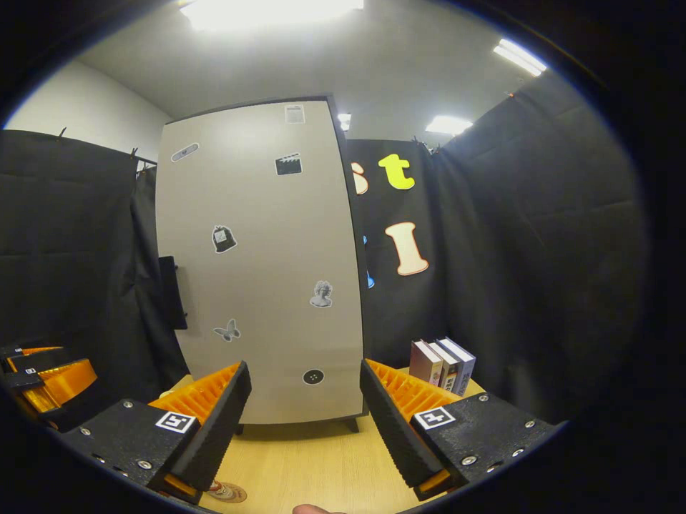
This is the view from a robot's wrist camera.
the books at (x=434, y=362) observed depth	0.50 m
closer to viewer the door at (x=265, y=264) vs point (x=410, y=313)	the door at (x=265, y=264)
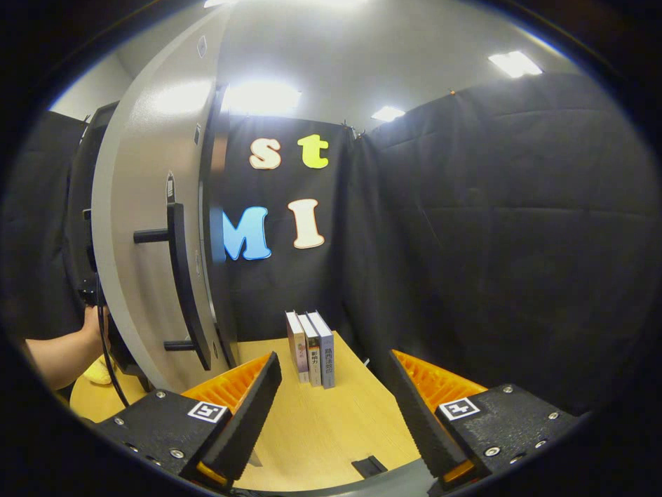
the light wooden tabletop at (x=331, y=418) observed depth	0.44 m
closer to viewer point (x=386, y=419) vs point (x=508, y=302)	point (x=386, y=419)
